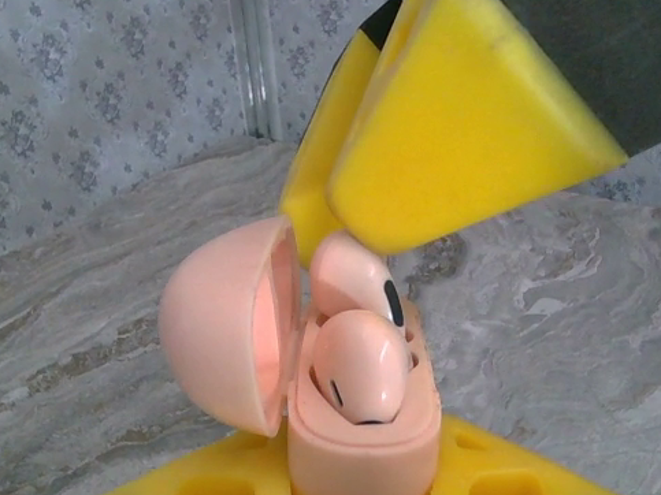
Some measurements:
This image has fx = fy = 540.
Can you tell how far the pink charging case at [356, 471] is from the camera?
Approximately 6.2 centimetres.
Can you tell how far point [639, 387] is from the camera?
Approximately 35.2 centimetres.
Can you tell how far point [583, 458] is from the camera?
Approximately 30.8 centimetres.
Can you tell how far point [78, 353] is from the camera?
Approximately 41.5 centimetres.
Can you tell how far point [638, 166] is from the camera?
Approximately 62.7 centimetres.
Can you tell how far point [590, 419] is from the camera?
Approximately 33.3 centimetres.
